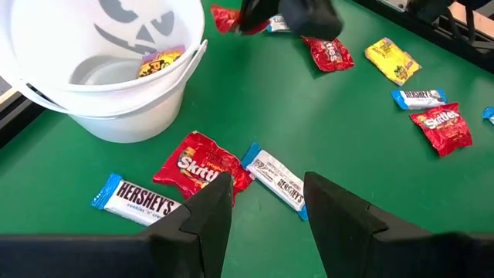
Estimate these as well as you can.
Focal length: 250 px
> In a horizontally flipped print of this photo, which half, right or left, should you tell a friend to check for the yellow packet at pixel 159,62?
Right
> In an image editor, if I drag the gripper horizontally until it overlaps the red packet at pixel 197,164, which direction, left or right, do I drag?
Left
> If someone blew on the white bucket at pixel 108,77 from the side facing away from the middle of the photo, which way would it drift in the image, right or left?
Right
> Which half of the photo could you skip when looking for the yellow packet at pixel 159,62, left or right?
Right
